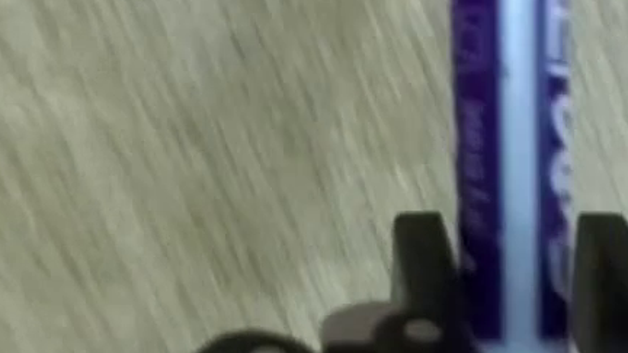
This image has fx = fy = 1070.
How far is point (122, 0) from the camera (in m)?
0.17
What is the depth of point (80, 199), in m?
0.18
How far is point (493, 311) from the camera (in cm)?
14.7
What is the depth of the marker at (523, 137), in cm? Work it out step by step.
Physical size ≈ 1.6 cm
Opposite edges: (456, 140), (571, 136)
Apparent size = sqrt((571 - 456)^2 + (140 - 136)^2) = 115 px
Distance from the camera = focal length * physical size / apparent size = 1070 * 1.6 / 115 = 14.9 cm
